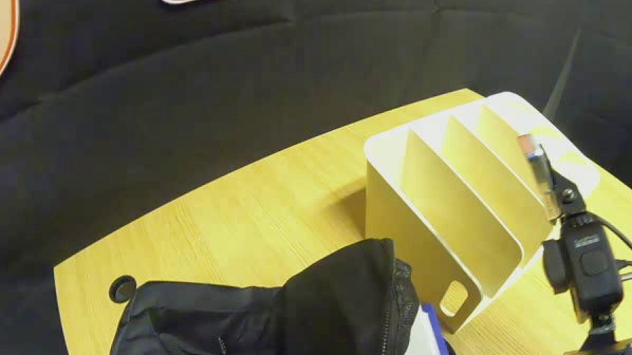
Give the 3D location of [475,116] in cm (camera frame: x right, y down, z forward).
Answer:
(26.4, -12.8, 52.7)

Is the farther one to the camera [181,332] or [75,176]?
[75,176]

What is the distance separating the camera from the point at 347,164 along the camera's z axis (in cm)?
67.7

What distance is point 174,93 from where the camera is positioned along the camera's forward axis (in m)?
0.46

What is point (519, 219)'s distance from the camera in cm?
43.9

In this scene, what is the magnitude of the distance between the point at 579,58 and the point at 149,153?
42.70 inches

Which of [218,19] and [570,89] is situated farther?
[570,89]

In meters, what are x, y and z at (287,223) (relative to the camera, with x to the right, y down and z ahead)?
(-0.049, 0.088, 0.573)

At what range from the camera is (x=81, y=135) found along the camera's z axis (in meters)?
0.41

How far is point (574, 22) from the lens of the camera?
1.954 ft

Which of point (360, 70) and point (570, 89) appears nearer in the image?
point (360, 70)

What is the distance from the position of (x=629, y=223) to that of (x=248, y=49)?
0.88m

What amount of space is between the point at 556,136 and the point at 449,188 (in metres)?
0.28

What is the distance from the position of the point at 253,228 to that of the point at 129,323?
276 mm

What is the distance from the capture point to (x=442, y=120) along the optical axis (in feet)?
1.56

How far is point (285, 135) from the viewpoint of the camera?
0.69 meters

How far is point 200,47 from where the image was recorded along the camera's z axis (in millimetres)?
427

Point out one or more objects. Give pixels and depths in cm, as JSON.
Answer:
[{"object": "pale wooden table", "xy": [236, 222], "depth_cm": 58.0}]
